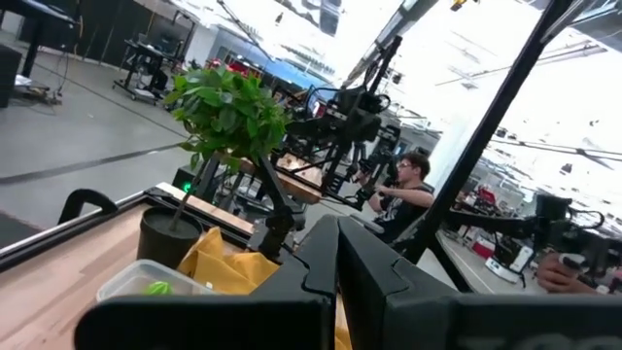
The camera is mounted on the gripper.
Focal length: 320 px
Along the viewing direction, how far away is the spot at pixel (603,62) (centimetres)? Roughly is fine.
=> 318 centimetres
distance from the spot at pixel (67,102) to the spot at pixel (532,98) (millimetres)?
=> 5855 millimetres
